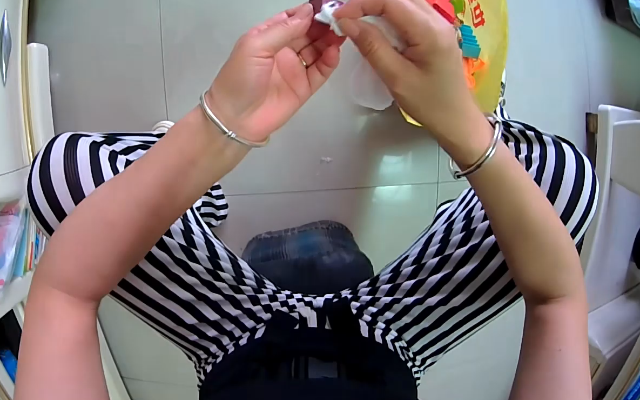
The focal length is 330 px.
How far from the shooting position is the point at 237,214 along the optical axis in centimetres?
69.4

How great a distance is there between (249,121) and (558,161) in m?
0.334

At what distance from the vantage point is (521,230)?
24.2 cm

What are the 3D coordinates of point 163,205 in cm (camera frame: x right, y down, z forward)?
(-11.9, 0.5, 23.4)

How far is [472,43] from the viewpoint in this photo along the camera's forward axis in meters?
0.559

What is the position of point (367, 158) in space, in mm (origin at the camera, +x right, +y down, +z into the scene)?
(108, -92, 740)

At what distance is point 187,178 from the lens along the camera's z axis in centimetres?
23.7

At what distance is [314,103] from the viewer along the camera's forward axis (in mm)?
651

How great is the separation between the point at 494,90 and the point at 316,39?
298 millimetres

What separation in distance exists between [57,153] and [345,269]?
44.6cm

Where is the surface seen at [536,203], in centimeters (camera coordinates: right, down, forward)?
(18.2, 0.5, 23.3)

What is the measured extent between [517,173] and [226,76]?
0.236 m

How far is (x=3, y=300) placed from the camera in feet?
1.180

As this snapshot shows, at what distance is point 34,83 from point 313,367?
0.743 metres

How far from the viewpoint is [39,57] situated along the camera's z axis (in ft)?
1.528

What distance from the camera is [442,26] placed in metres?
0.186

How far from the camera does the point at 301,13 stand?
22.3 cm
